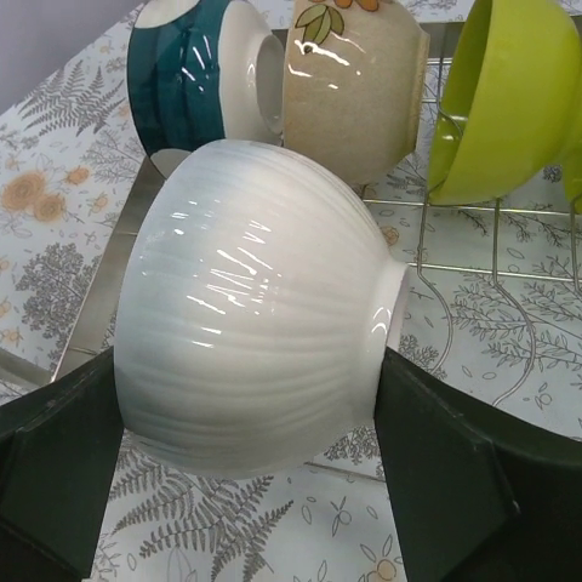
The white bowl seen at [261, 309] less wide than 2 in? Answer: no
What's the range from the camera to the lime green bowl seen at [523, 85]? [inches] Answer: I'd estimate 8.1 in.
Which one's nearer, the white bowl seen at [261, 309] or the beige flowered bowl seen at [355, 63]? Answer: Looks like the white bowl.
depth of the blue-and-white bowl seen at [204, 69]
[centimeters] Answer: Around 24.3 cm.
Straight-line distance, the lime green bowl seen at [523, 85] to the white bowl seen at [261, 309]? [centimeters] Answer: 17.3 cm or so.
